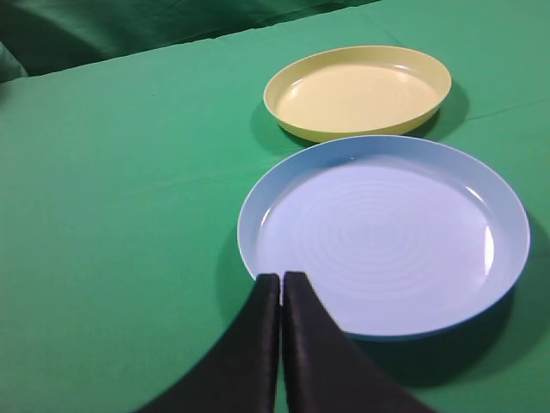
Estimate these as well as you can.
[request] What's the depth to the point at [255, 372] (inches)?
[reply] It's roughly 2.8 in from the lens.
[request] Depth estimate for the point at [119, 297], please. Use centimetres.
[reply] About 31.1 cm from the camera.
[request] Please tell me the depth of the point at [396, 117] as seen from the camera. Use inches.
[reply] Looks like 17.3 in.
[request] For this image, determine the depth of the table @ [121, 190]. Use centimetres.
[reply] 41.2 cm, roughly.
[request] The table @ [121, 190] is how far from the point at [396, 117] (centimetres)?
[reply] About 28.6 cm apart.
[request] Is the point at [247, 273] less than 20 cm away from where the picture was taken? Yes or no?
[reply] No.
